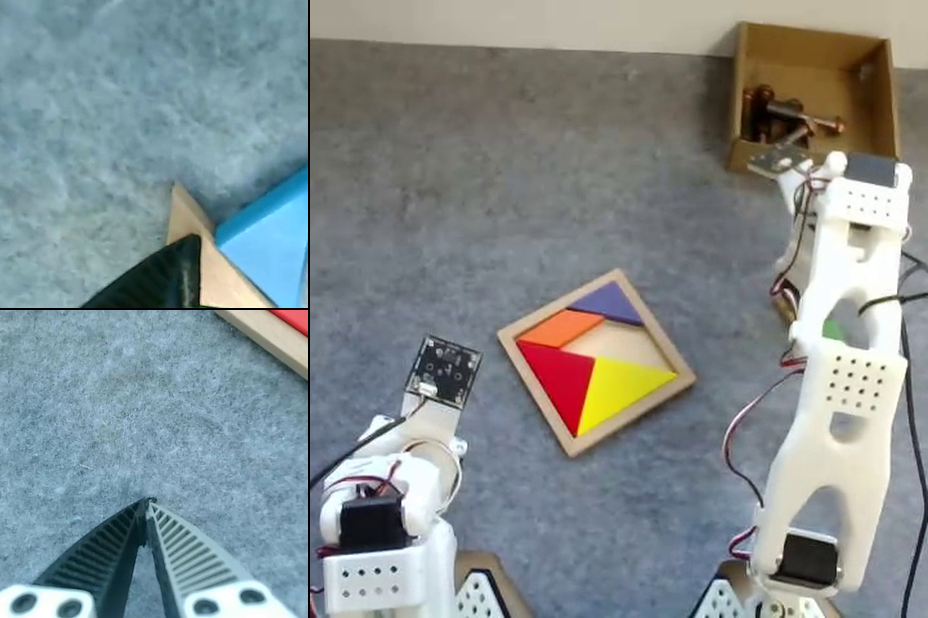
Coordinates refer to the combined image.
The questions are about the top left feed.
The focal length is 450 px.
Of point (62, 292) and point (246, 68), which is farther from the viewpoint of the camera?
point (62, 292)

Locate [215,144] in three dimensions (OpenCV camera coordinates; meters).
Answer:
(0.015, -0.002, 0.113)

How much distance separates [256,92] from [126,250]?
0.202 feet

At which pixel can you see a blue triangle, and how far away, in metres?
(275,230), 0.108 metres

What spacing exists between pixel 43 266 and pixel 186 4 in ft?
0.298

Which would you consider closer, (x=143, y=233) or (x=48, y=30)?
(x=48, y=30)

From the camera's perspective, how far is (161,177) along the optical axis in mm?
121

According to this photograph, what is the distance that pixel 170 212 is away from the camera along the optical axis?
0.397 feet

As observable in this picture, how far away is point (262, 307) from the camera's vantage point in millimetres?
122

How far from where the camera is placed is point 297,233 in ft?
0.352

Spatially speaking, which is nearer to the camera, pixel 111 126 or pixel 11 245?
pixel 111 126

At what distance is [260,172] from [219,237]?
0.066ft

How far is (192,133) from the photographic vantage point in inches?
4.46

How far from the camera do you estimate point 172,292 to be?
0.105 m

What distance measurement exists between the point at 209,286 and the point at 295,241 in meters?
0.028

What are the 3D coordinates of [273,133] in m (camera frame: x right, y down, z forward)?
(0.029, -0.005, 0.107)

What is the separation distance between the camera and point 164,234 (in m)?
0.129

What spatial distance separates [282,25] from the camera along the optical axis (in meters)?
0.096
